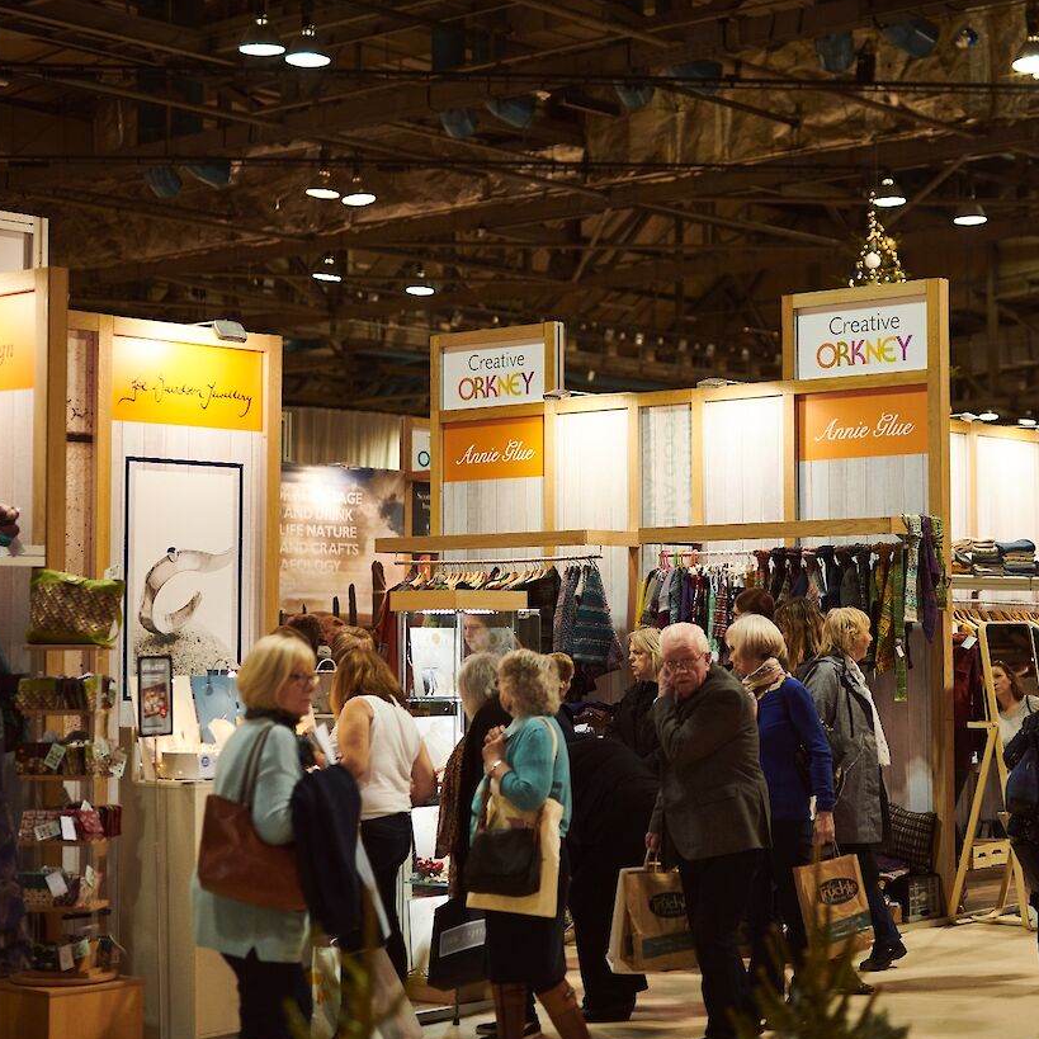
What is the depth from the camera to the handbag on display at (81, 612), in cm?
631.2
